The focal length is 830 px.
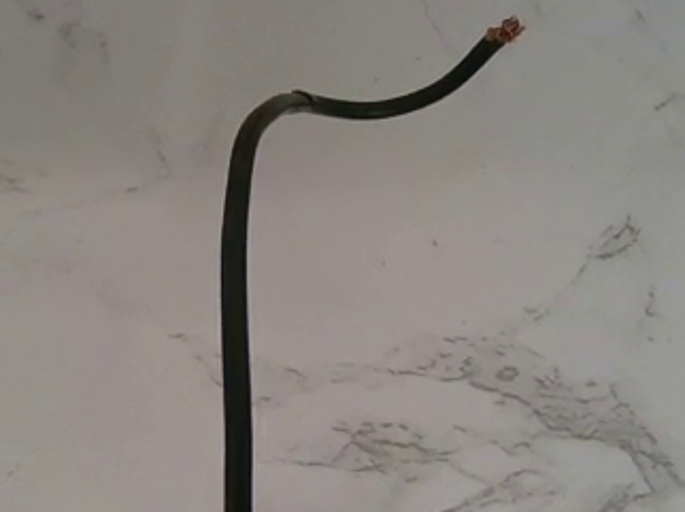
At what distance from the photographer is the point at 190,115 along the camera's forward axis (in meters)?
0.203

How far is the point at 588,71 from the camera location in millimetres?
222

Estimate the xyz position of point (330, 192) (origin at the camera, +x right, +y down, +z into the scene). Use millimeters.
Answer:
(-3, -16, 211)

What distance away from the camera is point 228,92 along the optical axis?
0.672 feet

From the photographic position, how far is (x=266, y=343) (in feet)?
0.684

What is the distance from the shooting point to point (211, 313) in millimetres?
205

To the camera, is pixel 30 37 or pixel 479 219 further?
pixel 479 219

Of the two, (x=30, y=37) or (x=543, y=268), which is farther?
(x=543, y=268)

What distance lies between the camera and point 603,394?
22.6 centimetres

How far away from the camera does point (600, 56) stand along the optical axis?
0.731ft

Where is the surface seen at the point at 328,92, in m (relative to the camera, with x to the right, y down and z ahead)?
(-0.004, -0.040, 0.210)

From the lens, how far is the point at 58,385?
199 mm

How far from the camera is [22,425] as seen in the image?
19.7 centimetres

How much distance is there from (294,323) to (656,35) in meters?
0.117

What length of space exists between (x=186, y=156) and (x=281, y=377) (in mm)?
60

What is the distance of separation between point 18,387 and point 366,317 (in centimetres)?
9.0

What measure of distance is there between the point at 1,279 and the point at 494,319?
12.5 centimetres

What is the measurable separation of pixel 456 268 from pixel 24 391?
11.3 centimetres

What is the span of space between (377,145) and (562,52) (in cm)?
5.2

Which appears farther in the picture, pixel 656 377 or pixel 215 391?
pixel 656 377

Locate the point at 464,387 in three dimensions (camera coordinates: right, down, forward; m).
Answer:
(0.031, 0.034, 0.219)
